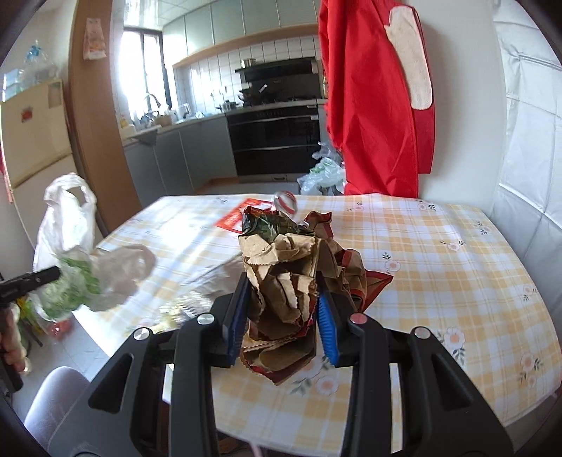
From where this photo was taken, how far away is the spot at (112, 212) (centimeters)? Digits only.
105.4

Depth of the spot at (256, 180) from the viewer (centimeters)? Digits only.
221.4

Distance, the spot at (112, 212) to the spot at (139, 297) (centimeters)? Digits only.
108.1

